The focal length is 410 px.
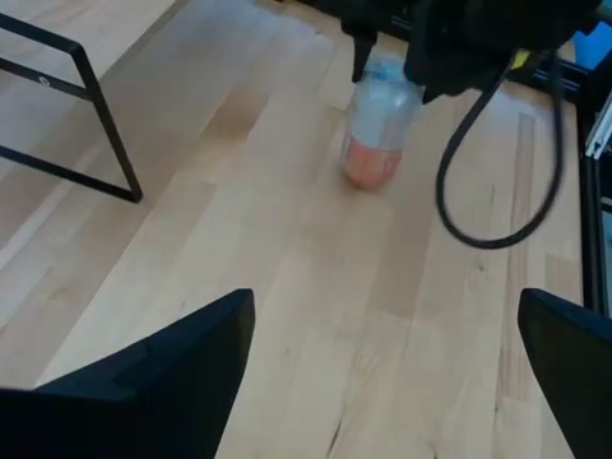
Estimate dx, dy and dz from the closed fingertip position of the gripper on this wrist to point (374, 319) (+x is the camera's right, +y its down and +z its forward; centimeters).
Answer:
(4.6, 6.7, 28.8)

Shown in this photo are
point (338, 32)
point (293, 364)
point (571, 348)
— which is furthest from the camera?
point (338, 32)

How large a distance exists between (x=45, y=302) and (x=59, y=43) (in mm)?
214

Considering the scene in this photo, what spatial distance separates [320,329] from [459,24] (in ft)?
0.89

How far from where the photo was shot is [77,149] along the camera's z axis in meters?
0.45

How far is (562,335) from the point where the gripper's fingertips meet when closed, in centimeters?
4.3

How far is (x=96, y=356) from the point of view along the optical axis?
354mm

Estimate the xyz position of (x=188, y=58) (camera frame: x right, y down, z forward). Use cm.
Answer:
(-14.9, -21.8, 54.2)

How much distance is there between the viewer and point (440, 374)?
1.233 feet

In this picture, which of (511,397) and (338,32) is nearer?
(511,397)

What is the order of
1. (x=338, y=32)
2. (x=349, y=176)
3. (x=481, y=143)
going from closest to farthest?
(x=349, y=176), (x=481, y=143), (x=338, y=32)

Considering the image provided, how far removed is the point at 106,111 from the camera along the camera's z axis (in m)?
0.33

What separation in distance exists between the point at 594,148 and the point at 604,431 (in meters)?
0.62

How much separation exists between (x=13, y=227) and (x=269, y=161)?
25.0cm

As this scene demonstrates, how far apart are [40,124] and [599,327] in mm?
530

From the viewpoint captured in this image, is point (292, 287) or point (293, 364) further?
point (292, 287)

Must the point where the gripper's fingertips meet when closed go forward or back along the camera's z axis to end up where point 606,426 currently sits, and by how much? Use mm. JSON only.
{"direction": "back", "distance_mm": 39}

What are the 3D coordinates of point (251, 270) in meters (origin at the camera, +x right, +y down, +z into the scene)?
(-0.051, 0.040, 0.407)

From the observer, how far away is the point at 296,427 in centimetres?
34.2

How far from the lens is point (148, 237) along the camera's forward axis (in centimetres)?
41.2

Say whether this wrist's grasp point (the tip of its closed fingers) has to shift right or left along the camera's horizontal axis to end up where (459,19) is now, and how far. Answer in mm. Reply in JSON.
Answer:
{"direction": "right", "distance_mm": 76}

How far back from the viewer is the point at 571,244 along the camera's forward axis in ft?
1.54

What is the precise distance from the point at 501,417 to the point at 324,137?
356 mm

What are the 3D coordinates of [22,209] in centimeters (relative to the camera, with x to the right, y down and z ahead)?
(-26.5, -1.8, 41.2)

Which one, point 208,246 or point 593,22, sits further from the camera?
point 593,22

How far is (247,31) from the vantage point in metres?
0.58

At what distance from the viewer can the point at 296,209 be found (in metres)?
0.45
